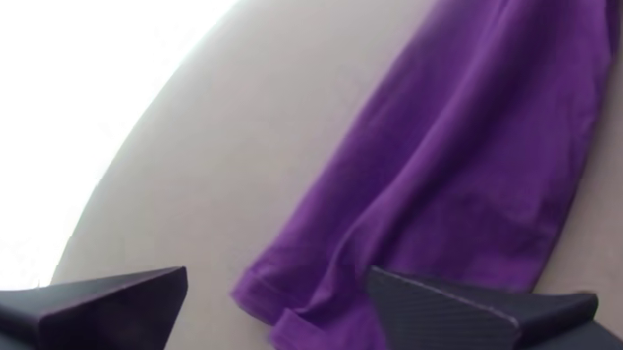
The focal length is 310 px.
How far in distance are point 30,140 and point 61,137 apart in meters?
0.051

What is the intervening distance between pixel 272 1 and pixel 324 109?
0.147 metres

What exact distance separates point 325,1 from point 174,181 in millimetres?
207

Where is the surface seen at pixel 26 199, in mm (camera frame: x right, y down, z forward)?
(-434, 28, 324)

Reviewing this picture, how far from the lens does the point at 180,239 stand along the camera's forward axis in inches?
8.49

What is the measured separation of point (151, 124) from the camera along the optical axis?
0.883 ft

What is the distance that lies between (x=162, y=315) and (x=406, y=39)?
0.226 meters

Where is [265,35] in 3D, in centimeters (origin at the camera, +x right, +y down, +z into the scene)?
(-3.8, -12.6, 25.6)

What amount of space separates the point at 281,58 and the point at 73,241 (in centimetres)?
29.5

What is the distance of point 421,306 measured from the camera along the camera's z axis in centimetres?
7.4

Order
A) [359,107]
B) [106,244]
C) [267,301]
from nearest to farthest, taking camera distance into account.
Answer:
[267,301]
[359,107]
[106,244]

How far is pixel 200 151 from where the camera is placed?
0.774ft

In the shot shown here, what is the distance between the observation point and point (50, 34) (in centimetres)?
25.7

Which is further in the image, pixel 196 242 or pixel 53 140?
pixel 53 140

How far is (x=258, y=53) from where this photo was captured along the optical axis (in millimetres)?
251

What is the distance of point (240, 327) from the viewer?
179 millimetres

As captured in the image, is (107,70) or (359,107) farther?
(107,70)

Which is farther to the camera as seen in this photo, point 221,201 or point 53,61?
point 53,61

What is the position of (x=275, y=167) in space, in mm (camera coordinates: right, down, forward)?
(-24, -5, 209)

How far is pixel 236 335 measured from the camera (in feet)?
0.584

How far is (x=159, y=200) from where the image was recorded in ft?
0.772

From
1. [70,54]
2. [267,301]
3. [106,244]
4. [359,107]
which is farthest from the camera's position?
[70,54]

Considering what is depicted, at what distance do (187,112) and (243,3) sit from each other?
0.447ft
